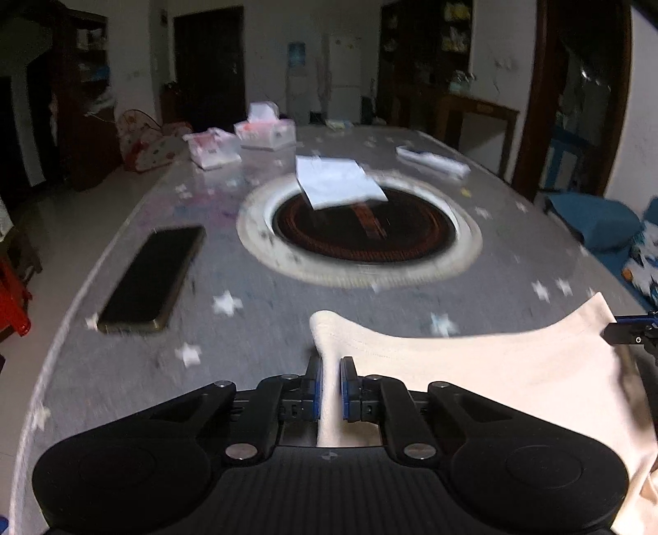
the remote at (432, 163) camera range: 555 mm
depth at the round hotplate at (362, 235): 350 mm
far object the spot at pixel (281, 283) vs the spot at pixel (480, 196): the spot at pixel (480, 196)
